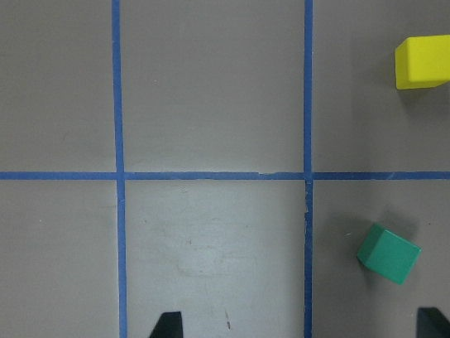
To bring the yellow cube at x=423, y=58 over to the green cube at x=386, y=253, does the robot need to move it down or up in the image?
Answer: Down
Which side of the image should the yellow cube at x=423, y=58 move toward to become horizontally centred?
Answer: Left
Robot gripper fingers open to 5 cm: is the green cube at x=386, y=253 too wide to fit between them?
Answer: Yes
